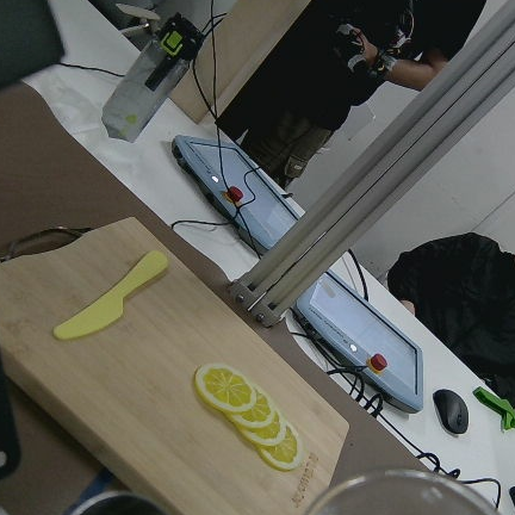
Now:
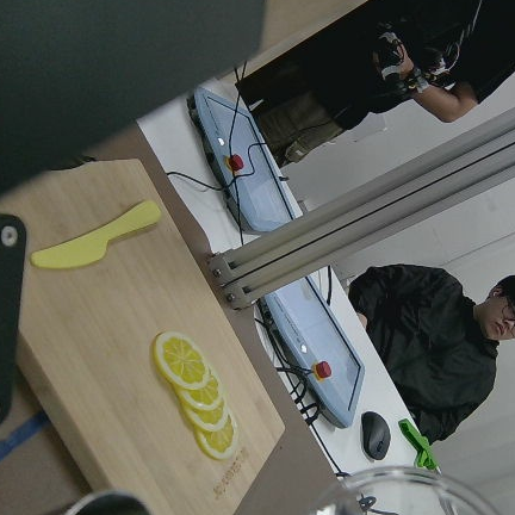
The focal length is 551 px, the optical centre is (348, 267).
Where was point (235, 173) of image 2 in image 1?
[237, 204]
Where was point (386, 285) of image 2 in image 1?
[422, 266]
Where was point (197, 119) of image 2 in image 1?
[186, 166]
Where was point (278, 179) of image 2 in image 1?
[281, 197]
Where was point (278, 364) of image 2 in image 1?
[330, 368]
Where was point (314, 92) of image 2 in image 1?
[291, 105]
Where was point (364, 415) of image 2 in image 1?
[434, 394]
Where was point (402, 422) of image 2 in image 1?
[476, 391]
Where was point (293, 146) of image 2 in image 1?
[290, 162]
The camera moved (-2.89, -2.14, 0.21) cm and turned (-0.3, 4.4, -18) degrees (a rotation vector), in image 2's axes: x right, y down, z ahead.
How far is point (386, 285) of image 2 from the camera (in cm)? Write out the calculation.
Match in image 1: (422, 266)
Lens distortion: small
Corrected for the turn = (422, 266) rotated by (0.3, -4.4, 18) degrees = (377, 279)
Parallax in x = 377 - 386 = -9 px, too small to triangulate
Estimated depth ~ 184.5 cm
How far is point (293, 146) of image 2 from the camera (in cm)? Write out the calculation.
Match in image 1: (290, 162)
Lens distortion: small
Corrected for the turn = (290, 162) rotated by (0.3, -4.4, 18) degrees = (284, 139)
Parallax in x = 284 - 293 = -9 px, too small to triangulate
Estimated depth ~ 164.6 cm
